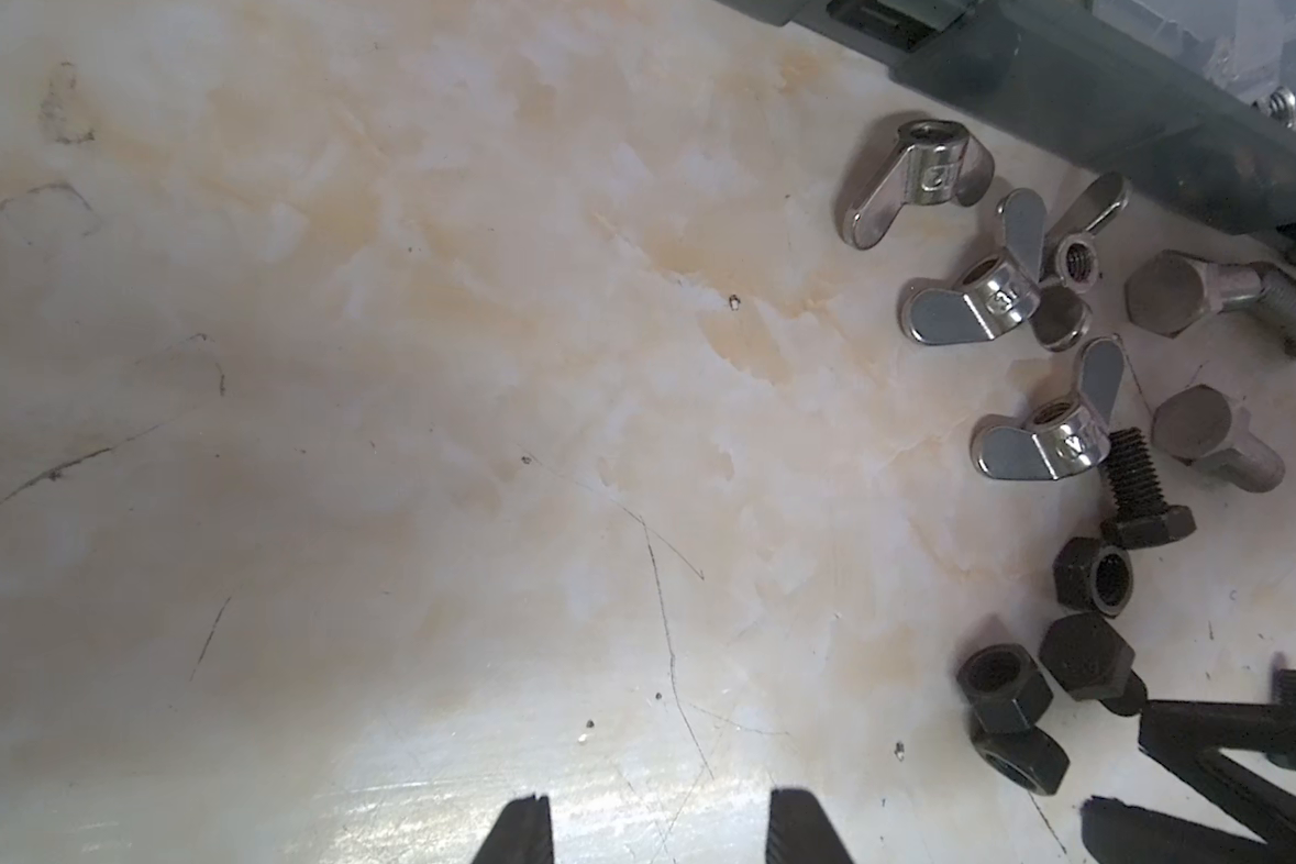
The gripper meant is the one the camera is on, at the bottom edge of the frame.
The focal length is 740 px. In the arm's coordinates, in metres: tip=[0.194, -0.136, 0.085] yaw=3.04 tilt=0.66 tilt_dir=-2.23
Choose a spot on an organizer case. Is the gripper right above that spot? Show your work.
Organizer case: pixel (1073, 91)
Going straight down, the gripper lands at: (520, 702)
Offset right in the picture ~ 0.137 m
Offset up in the picture ~ 0.142 m
Picture right, in the arm's axes = (cos(yaw), sin(yaw)) = (cos(3.04), sin(3.04)) = (-0.995, 0.101)
Picture up, in the arm's axes = (-sin(yaw), cos(yaw)) = (-0.101, -0.995)
Move = offset right * picture right + offset up * picture up = 0.137 * (-0.995, 0.101) + 0.142 * (-0.101, -0.995) = (-0.151, -0.127) m
Target = tip + move = (0.194, -0.136) + (-0.151, -0.127) = (0.043, -0.263) m
Distance to move = sqrt((-0.151)**2 + (-0.127)**2) = 0.197 m
Lined up (within 0.02 m)? 0.197 >= 0.02, so no
